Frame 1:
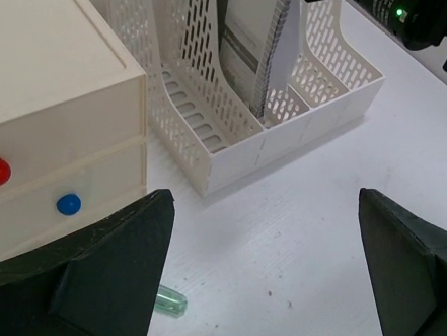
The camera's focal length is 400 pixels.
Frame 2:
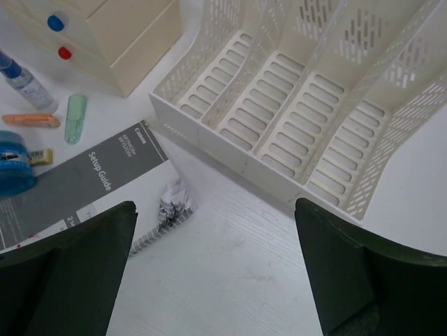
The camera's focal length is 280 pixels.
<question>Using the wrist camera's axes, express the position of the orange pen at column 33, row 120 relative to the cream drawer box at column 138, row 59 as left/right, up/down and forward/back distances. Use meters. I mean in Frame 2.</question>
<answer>0.161 left, 0.100 down and 0.013 back</answer>
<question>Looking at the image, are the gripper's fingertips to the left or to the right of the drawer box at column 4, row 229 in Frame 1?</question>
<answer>right</answer>
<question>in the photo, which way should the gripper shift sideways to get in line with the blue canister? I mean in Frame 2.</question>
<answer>left</answer>
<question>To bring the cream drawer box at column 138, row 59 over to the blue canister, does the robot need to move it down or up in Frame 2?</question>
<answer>down</answer>
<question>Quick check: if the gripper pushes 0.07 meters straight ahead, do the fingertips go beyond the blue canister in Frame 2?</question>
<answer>No</answer>
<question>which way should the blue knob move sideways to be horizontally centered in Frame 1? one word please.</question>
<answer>right</answer>
